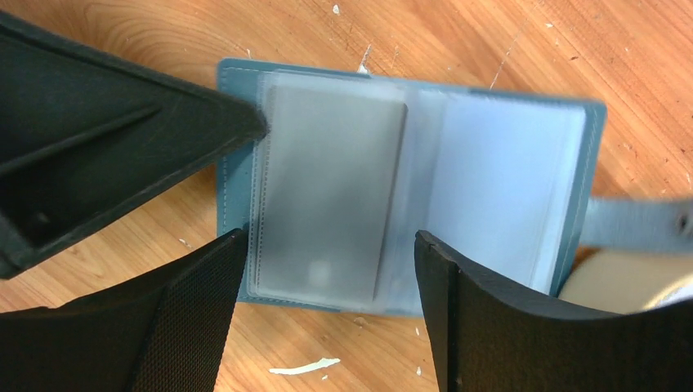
Range to the open blue card holder @ column 490, row 163, in inches? 5.9 in
What distance is the wooden table @ column 490, row 41 from the camera at, in inches? 5.8 in
Which one is more distant from the lens: the beige tray @ column 613, row 282 or pixel column 442, row 340? the beige tray @ column 613, row 282
What distance is pixel column 147, row 309 from the camera at, in inches? 3.0 in
